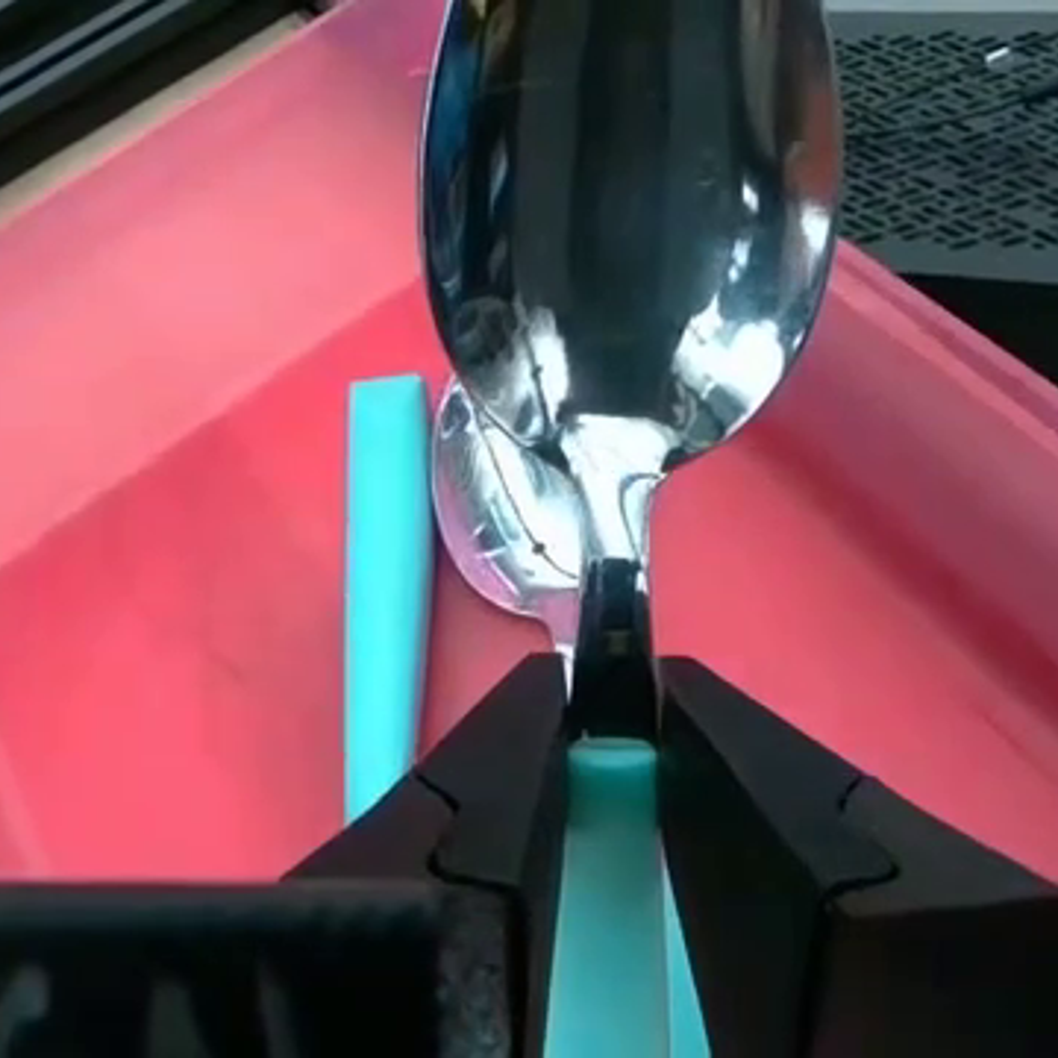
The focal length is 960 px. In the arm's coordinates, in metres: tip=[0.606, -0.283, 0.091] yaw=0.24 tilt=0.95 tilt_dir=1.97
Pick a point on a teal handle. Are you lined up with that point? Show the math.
Teal handle: at (609, 883)
Going straight down, the gripper lands at: (614, 696)
Error right in the image ≈ -0.001 m
Error up in the image ≈ -0.021 m
Image right, in the arm's axes = (cos(yaw), sin(yaw)) = (cos(0.24), sin(0.24)) = (0.971, 0.238)
Image up, in the arm's axes = (-sin(yaw), cos(yaw)) = (-0.238, 0.971)
Move = error right × image right + error up × image up = -0.001 × (0.971, 0.238) + (-0.021) × (-0.238, 0.971) = (0.004, -0.021) m
Target = tip + move = (0.606, -0.283) + (0.004, -0.021) = (0.610, -0.304) m
Length of the move = √(0.004² + (-0.021)²) = 0.021 m
Lined up (within 0.02 m)? 0.021 ≥ 0.02, so no
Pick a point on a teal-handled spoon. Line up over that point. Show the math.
Teal-handled spoon: at (621, 204)
Going straight down, the gripper lands at: (614, 696)
Error right in the image ≈ 0.007 m
Error up in the image ≈ 0.042 m
Image right, in the arm's axes = (cos(yaw), sin(yaw)) = (cos(0.24), sin(0.24)) = (0.971, 0.238)
Image up, in the arm's axes = (-sin(yaw), cos(yaw)) = (-0.238, 0.971)
Move = error right × image right + error up × image up = 0.007 × (0.971, 0.238) + 0.042 × (-0.238, 0.971) = (-0.003, 0.042) m
Target = tip + move = (0.606, -0.283) + (-0.003, 0.042) = (0.603, -0.241) m
Length of the move = √((-0.003)² + 0.042²) = 0.042 m
Lined up before moving (within 0.02 m)? 0.042 ≥ 0.02, so no
